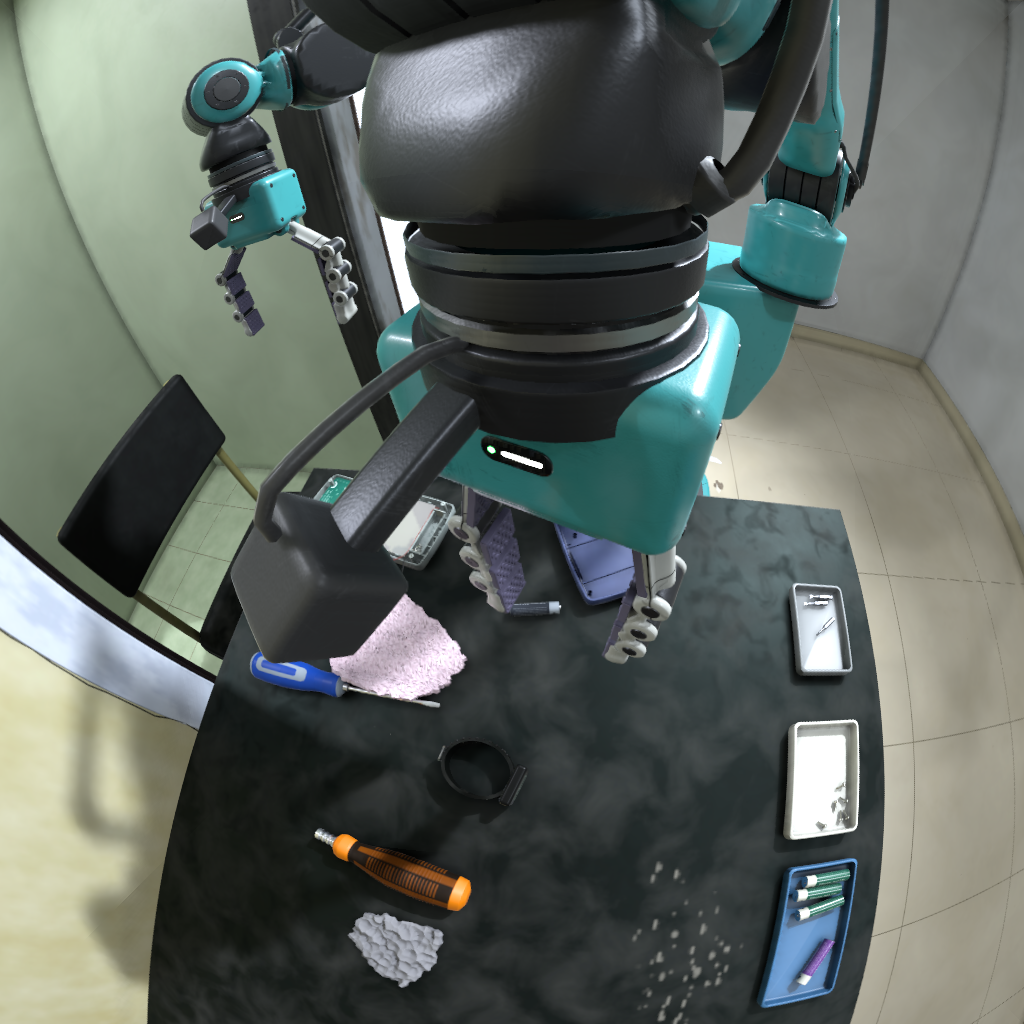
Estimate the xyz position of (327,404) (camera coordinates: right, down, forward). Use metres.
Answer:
(-0.613, -0.357, 1.336)

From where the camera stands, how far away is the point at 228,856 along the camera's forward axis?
24.5cm

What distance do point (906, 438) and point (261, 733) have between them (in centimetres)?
254.8

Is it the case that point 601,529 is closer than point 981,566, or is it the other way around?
point 601,529

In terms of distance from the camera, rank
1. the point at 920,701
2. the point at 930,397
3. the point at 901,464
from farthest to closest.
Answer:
the point at 930,397
the point at 901,464
the point at 920,701

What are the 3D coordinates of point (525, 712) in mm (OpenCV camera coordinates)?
(11, 161, 327)

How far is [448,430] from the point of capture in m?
0.079

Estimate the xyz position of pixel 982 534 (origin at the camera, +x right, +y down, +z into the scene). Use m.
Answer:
(2.125, 0.102, 1.145)

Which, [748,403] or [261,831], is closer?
[261,831]

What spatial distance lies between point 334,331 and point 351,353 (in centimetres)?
34.8

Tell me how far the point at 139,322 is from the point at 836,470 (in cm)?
279.8

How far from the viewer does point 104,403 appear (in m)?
1.109

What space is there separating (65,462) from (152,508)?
3.228ft

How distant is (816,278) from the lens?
419mm

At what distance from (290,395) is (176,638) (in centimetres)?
99.8

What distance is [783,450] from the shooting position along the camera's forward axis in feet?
4.999

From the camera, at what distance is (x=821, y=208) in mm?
354

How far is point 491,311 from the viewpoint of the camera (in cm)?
6.6

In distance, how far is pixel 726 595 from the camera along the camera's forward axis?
369 millimetres

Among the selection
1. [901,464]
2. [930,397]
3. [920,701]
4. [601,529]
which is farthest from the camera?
[930,397]

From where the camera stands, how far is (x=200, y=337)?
1.155 meters

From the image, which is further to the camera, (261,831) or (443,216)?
(261,831)

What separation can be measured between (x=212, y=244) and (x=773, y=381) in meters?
2.204
